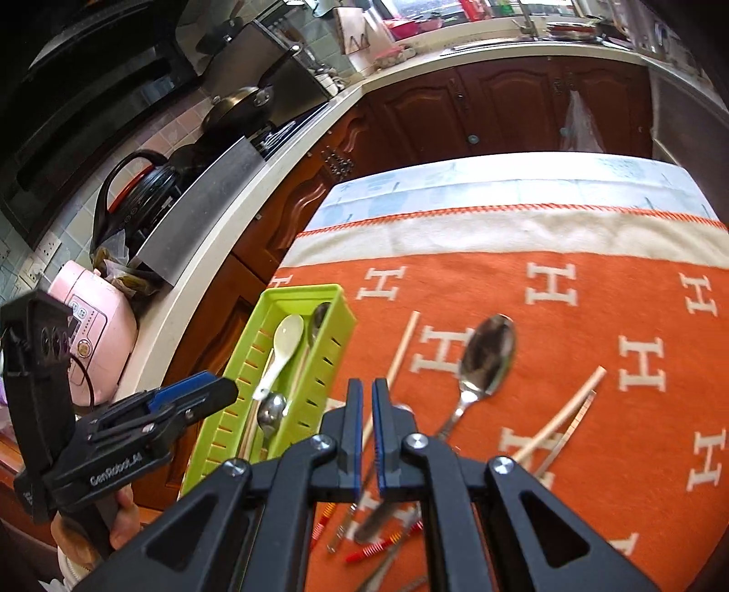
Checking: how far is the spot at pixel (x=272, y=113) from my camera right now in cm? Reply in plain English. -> The camera sees the spot at pixel (x=272, y=113) at a depth of 66.0 centimeters.
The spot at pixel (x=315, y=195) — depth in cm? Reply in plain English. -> The camera depth at the spot at pixel (x=315, y=195) is 63.0 centimeters.
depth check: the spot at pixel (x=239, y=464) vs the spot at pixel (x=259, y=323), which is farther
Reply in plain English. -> Between the spot at pixel (x=239, y=464) and the spot at pixel (x=259, y=323), the greater distance from the camera belongs to the spot at pixel (x=259, y=323).
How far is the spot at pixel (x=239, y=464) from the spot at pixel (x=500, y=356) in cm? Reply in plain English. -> A straight line from the spot at pixel (x=239, y=464) to the spot at pixel (x=500, y=356) would be 17.4 centimeters long.
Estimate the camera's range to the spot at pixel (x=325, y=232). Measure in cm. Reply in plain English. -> The range from the camera to the spot at pixel (x=325, y=232) is 40.9 centimeters.
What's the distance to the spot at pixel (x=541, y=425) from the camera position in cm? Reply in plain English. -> In this image, the depth of the spot at pixel (x=541, y=425) is roughly 15.4 centimeters.
